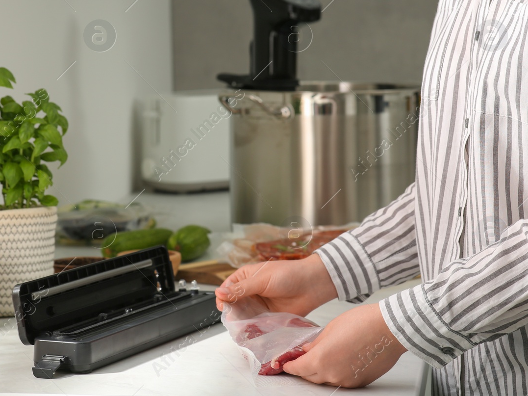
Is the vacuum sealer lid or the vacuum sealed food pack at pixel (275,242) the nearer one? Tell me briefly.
The vacuum sealer lid is the nearer one.
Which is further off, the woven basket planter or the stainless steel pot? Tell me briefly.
The stainless steel pot is the more distant one.
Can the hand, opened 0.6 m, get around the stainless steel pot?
Yes.
